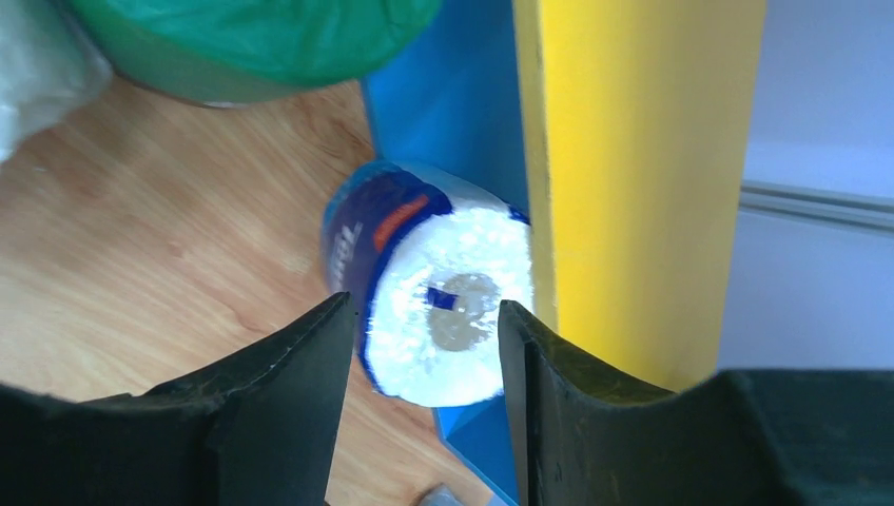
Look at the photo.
If the green roll at column 240, row 52 were pushed to the left in the image, would it end up nearer the photo's centre?
=> No
Would the part of the yellow board at column 638, row 67 survive a crop that discards the left half of the image?
=> Yes
